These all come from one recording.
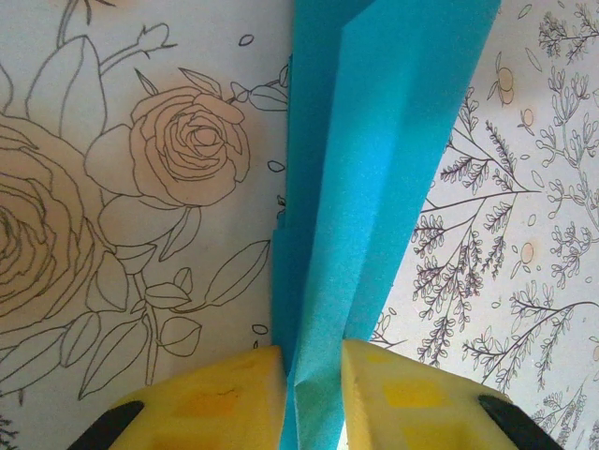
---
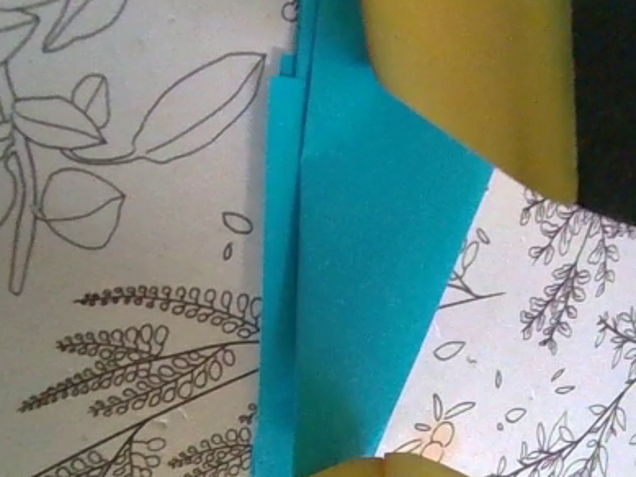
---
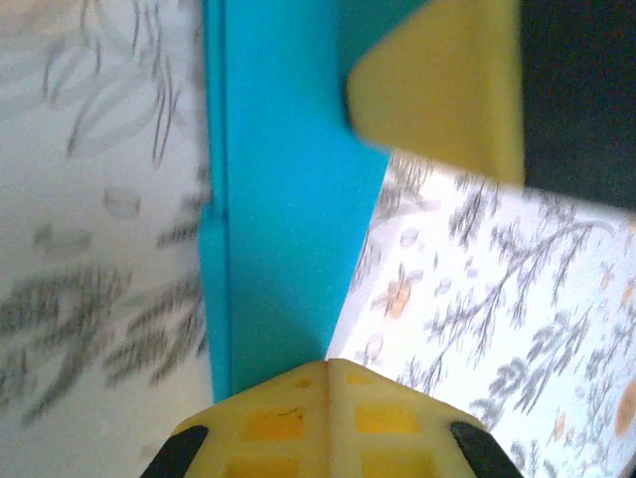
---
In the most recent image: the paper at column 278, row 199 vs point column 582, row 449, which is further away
Point column 582, row 449 is the more distant one.

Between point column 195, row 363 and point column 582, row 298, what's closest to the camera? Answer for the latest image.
Going with point column 195, row 363.

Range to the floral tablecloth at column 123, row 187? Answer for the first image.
Estimated at 7.4 cm.

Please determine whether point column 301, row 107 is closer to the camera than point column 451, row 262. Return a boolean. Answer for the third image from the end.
true

